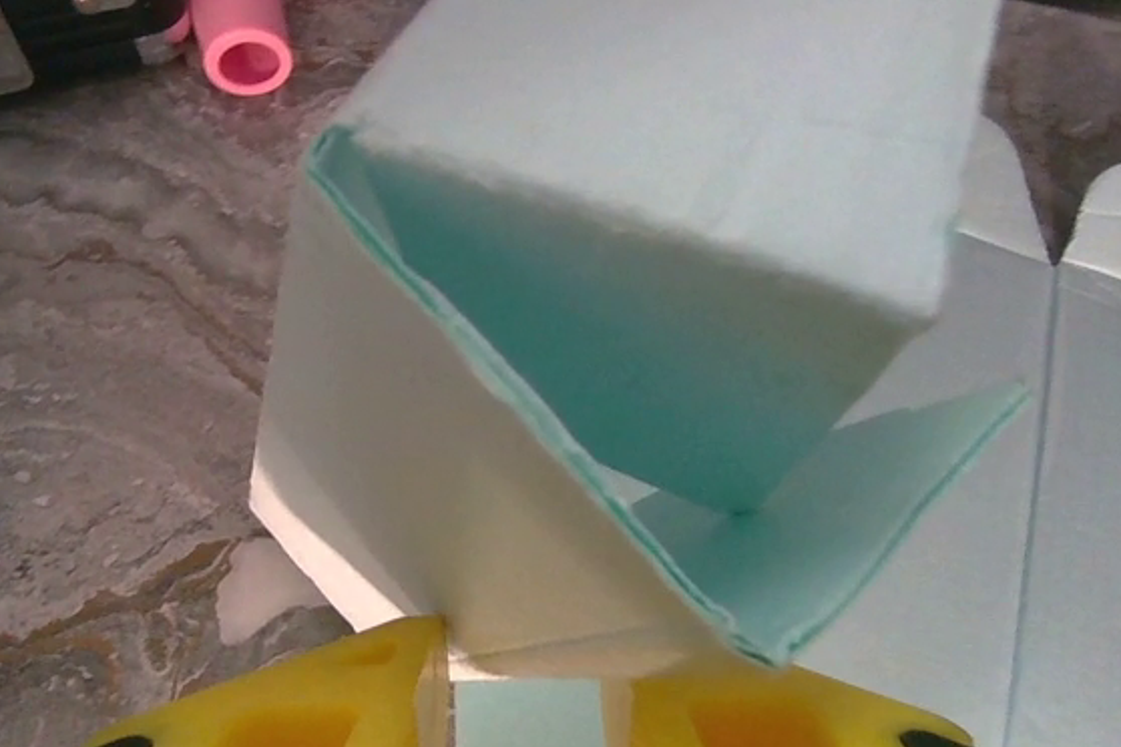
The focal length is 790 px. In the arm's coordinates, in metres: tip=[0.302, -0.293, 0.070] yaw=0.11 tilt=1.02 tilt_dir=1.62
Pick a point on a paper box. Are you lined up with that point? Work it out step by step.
Paper box: pixel (659, 139)
Going straight down, the gripper lands at: (519, 659)
Offset right in the image ≈ 0.003 m
Offset up in the image ≈ 0.020 m
Image right, in the arm's axes = (cos(yaw), sin(yaw)) = (cos(0.11), sin(0.11)) = (0.994, 0.110)
Image up, in the arm's axes = (-sin(yaw), cos(yaw)) = (-0.110, 0.994)
Move = offset right × image right + offset up × image up = 0.003 × (0.994, 0.110) + 0.020 × (-0.110, 0.994) = (0.001, 0.020) m
Goal = tip + move = (0.302, -0.293) + (0.001, 0.020) = (0.303, -0.273) m
Length of the move = √(0.001² + 0.020²) = 0.02002 m
Lined up (within 0.02 m)? 0.02002 ≥ 0.02, so no
